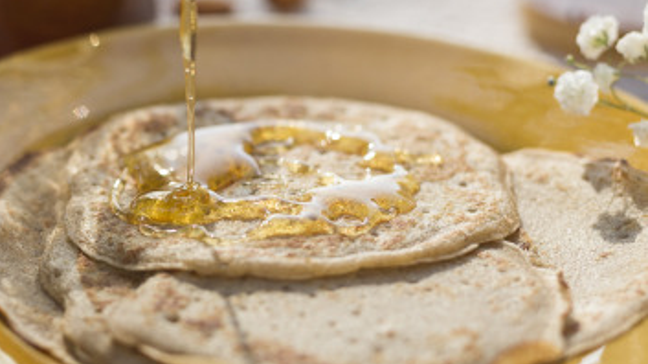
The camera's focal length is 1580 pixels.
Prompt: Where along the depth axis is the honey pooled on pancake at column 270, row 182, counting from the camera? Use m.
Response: About 0.468m from the camera.

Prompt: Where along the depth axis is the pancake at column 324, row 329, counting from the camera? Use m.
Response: About 0.400m from the camera.

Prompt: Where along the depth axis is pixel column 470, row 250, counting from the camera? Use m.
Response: About 0.431m from the camera.

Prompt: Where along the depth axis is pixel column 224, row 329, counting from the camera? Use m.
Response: About 0.400m from the camera.

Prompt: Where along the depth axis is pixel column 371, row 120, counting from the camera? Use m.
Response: About 0.508m from the camera.

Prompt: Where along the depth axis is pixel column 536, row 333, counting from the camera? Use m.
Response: About 0.398m from the camera.

